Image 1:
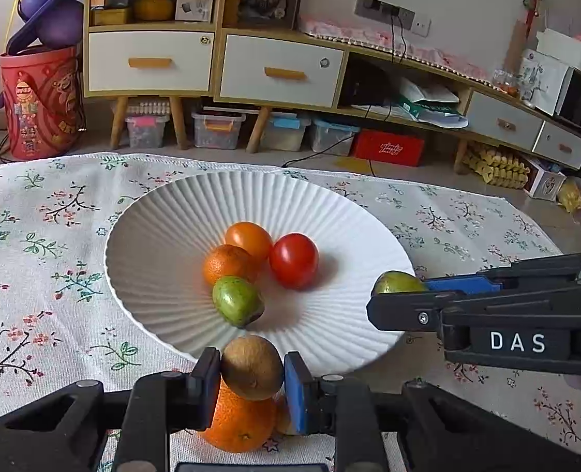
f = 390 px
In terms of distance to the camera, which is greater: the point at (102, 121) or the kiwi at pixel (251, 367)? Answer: The point at (102, 121).
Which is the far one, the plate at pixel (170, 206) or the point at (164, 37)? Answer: The point at (164, 37).
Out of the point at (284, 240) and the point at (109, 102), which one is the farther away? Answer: The point at (109, 102).
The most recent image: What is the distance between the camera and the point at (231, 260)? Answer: 24.6 centimeters.
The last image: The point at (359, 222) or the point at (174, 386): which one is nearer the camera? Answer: The point at (174, 386).
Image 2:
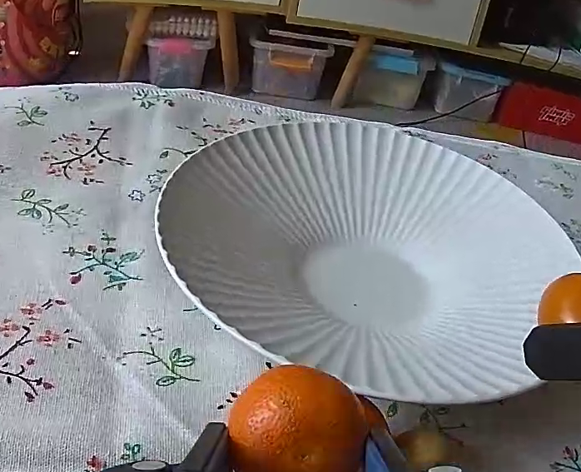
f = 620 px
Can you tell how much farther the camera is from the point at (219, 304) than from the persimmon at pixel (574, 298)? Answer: 4.4 centimeters.
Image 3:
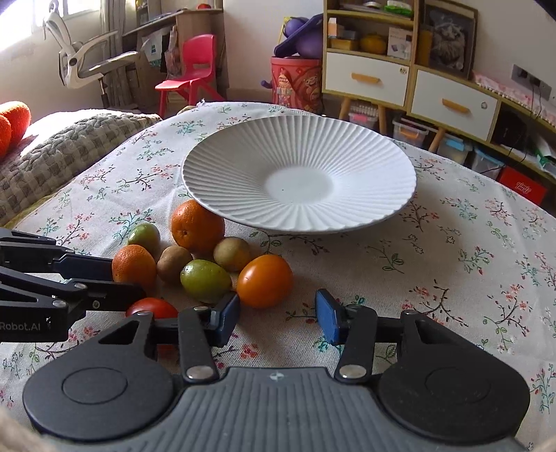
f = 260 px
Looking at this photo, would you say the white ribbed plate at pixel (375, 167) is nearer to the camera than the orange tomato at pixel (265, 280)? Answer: No.
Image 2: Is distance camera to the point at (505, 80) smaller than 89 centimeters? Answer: No.
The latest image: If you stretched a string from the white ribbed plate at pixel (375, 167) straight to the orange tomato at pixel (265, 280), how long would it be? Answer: 16.4 centimeters.
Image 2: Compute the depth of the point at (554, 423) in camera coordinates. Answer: 25.7 centimeters.
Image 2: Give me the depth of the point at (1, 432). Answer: 20.5 centimeters.
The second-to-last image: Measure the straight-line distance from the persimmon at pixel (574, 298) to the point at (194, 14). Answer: 111.2 centimeters.
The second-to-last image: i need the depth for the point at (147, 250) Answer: 30.6 centimeters.
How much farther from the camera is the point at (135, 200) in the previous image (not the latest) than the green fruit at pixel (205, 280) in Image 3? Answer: 20.5 centimeters.
